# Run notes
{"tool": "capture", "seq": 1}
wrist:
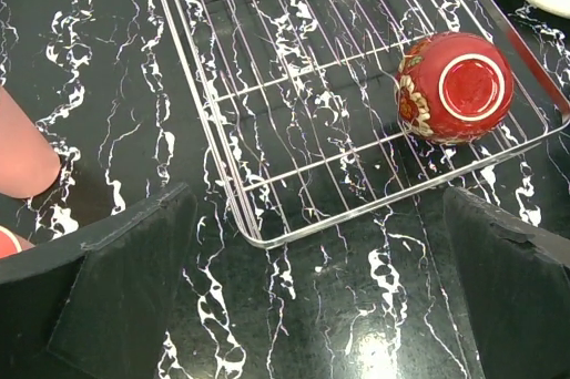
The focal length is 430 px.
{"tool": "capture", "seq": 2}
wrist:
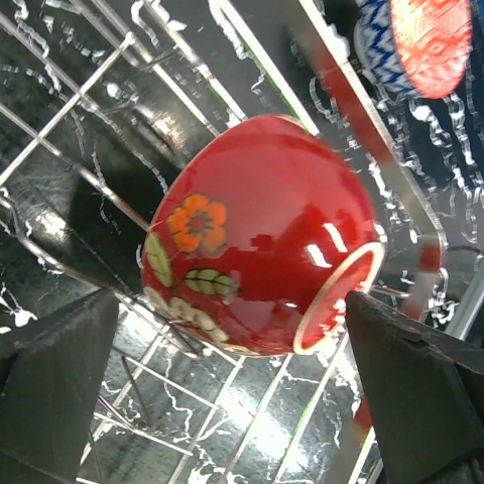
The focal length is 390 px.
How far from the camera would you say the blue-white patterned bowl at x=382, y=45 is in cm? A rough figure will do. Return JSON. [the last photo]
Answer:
{"result_cm": 28}
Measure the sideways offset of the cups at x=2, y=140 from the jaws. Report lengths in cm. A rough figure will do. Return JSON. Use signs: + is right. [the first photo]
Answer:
{"right_cm": -26}
